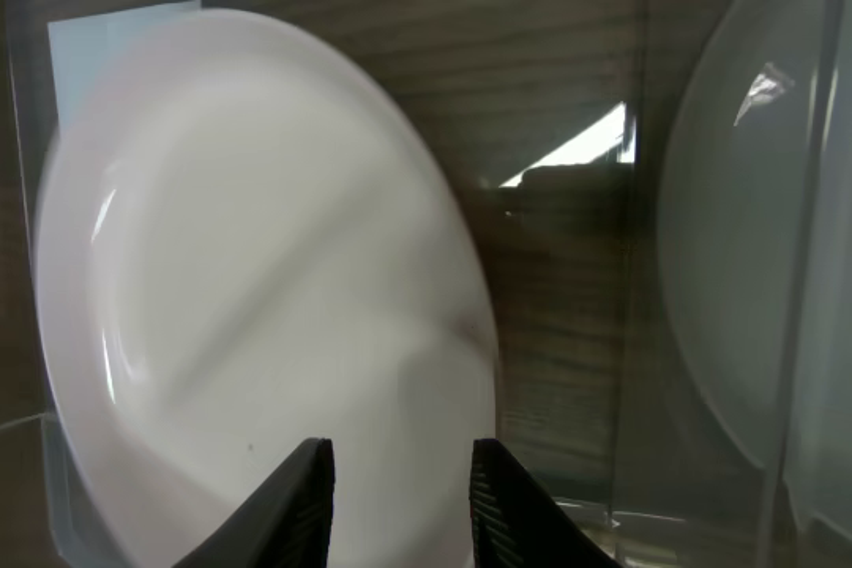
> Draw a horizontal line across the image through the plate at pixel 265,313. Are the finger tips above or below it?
below
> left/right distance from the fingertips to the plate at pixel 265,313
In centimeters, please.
left by 4.6 cm
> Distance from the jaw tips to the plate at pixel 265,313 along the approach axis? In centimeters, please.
~9.0 cm
